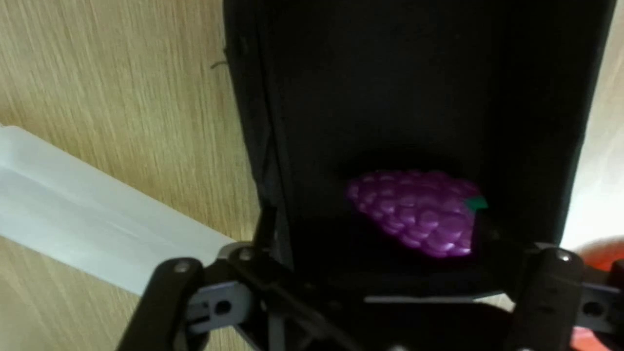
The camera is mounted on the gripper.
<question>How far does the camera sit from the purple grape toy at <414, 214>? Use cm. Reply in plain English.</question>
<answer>From the viewpoint of this photo, the purple grape toy at <414, 214> is 18.6 cm away.</answer>
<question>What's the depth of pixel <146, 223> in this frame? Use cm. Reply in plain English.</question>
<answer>Along the camera's viewing axis, pixel <146, 223> is 20.1 cm out.</answer>
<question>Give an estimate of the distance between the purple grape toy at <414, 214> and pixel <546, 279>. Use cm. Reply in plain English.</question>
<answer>The vector from the purple grape toy at <414, 214> to pixel <546, 279> has a length of 9.1 cm.</answer>
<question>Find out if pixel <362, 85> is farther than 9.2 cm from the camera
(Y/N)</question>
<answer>Y.</answer>
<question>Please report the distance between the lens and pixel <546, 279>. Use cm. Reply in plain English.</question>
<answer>From where the picture was taken, pixel <546, 279> is about 9.6 cm away.</answer>
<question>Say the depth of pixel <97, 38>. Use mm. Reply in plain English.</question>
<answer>From the viewpoint of this photo, pixel <97, 38> is 184 mm away.</answer>
